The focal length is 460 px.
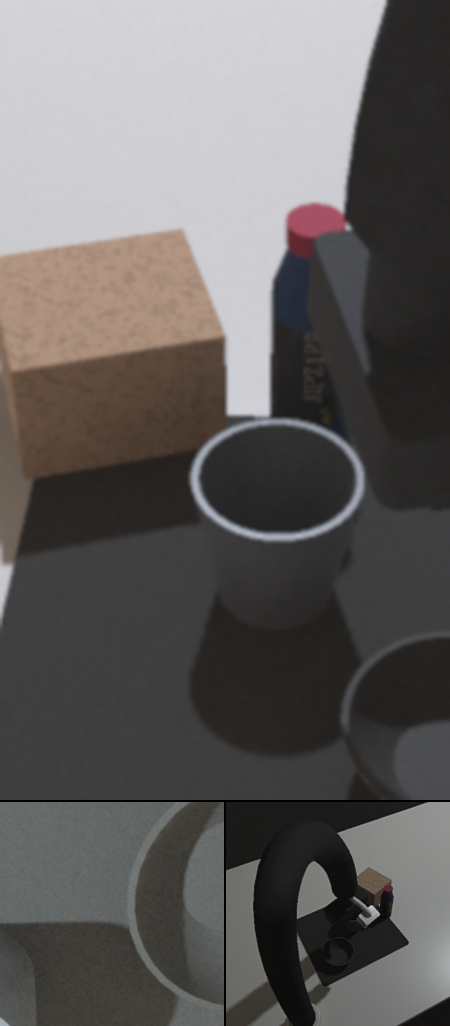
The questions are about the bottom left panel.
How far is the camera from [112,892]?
0.215 meters

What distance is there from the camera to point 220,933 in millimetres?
218

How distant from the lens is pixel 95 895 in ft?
0.705

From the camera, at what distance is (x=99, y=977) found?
231mm

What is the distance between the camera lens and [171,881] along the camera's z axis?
0.677 ft

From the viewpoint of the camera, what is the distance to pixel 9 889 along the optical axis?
21.3cm

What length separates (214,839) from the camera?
202 millimetres

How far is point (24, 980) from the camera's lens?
19.5 cm
